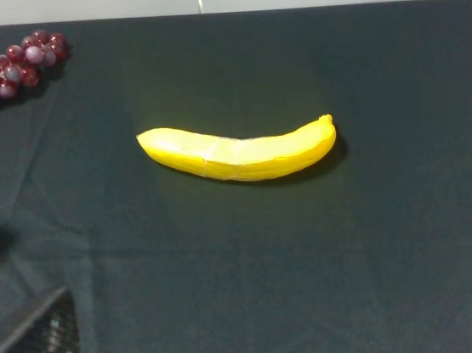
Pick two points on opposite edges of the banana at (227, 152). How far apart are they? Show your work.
Actual size ≈ 16.6 cm
Edge pixels: (153, 158), (333, 144)
Size in pixels = √((333 − 153)² + (158 − 144)²) = 181 px
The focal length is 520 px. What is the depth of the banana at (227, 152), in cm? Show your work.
Distance from the camera = focal length × actual size ÷ size in pixels = 520 × 16.6 ÷ 181 = 47.7 cm
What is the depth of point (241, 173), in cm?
46.0
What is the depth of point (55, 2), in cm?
66.1
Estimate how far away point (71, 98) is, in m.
0.56
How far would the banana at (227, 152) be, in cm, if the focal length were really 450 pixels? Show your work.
Distance from the camera = focal length × actual size ÷ size in pixels = 450 × 16.6 ÷ 181 = 41.3 cm
